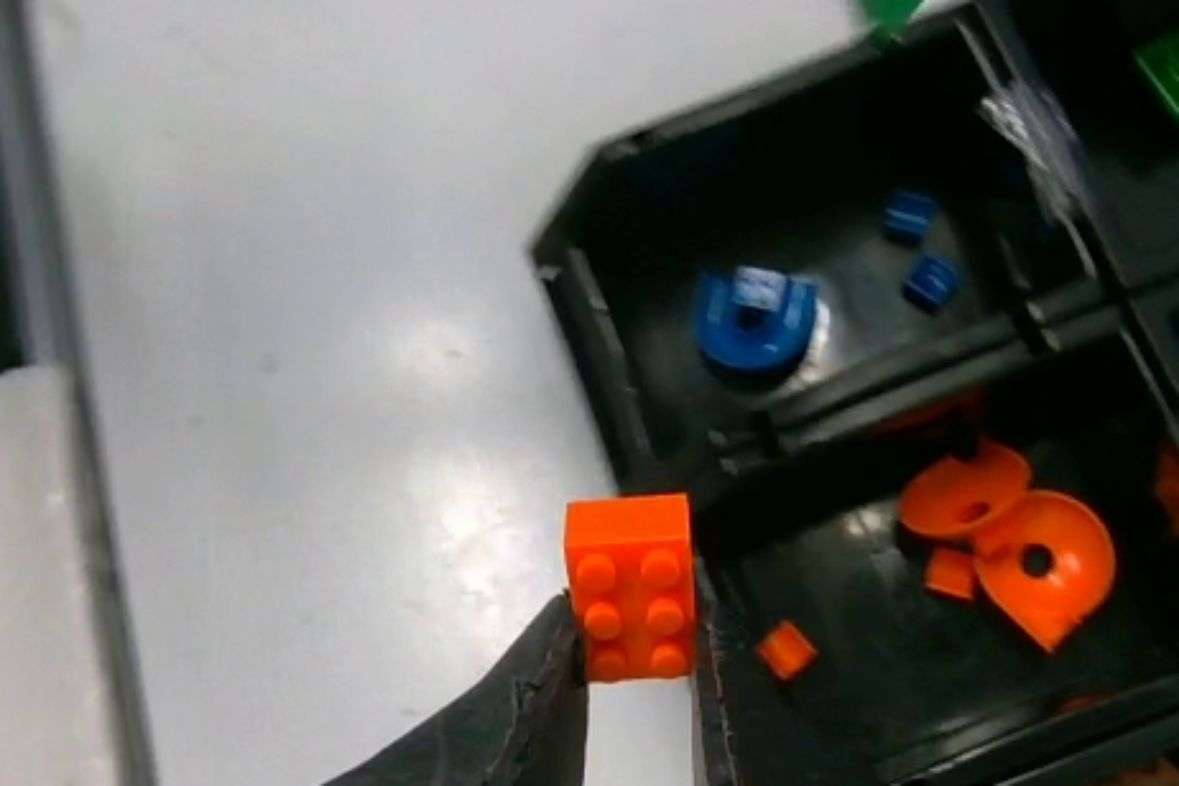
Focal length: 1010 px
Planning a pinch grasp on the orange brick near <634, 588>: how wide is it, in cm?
around 1.7 cm
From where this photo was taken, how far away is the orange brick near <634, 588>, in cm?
around 13.9 cm
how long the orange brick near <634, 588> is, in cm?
around 2.6 cm
